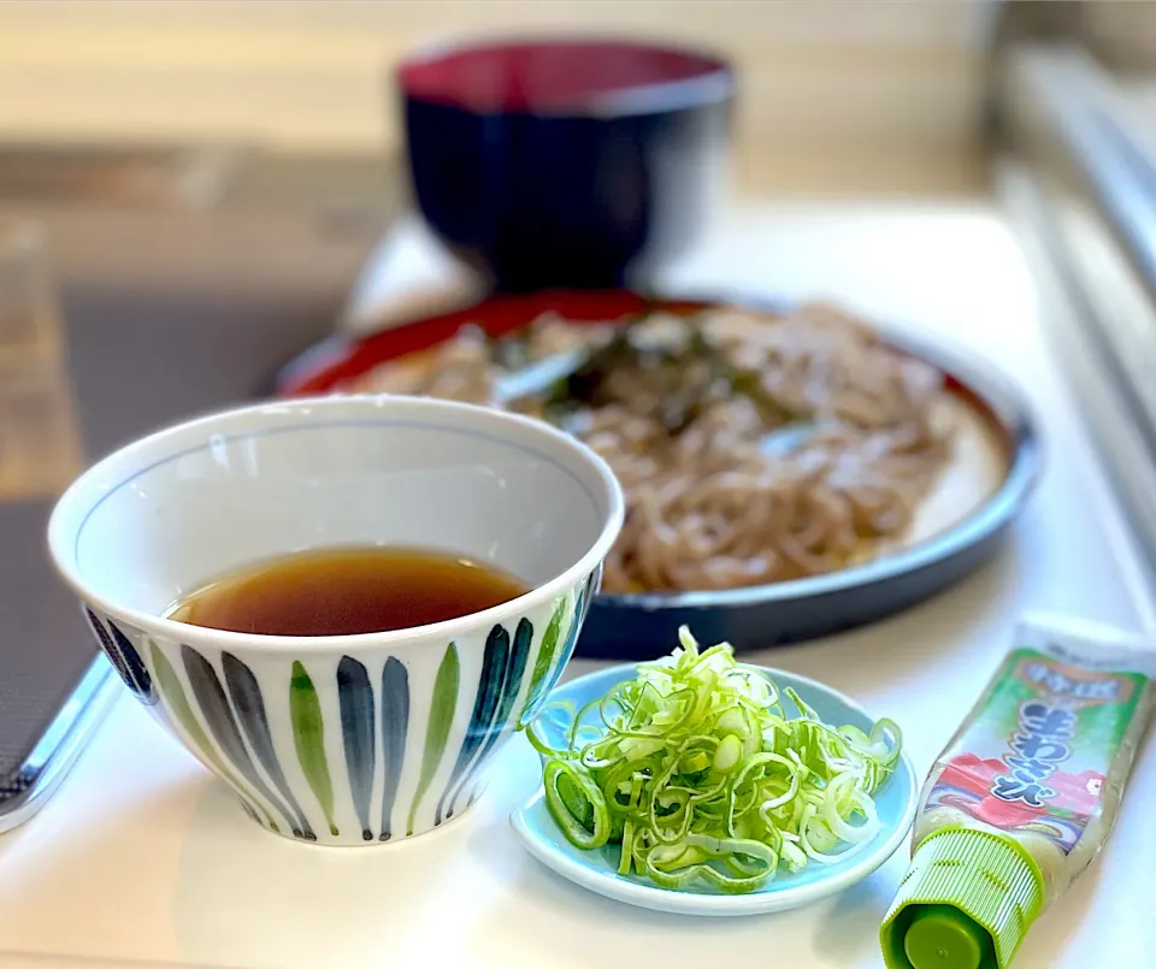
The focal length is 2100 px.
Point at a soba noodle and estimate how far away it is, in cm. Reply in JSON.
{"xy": [724, 436], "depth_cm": 61.8}
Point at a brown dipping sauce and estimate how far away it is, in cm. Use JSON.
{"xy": [347, 594], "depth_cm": 49.5}
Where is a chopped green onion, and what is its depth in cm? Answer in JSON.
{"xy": [712, 774], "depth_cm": 45.4}
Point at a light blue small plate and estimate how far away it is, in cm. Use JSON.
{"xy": [708, 896], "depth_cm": 43.9}
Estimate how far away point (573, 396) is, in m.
0.65
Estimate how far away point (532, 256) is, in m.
0.78
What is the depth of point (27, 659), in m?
0.54
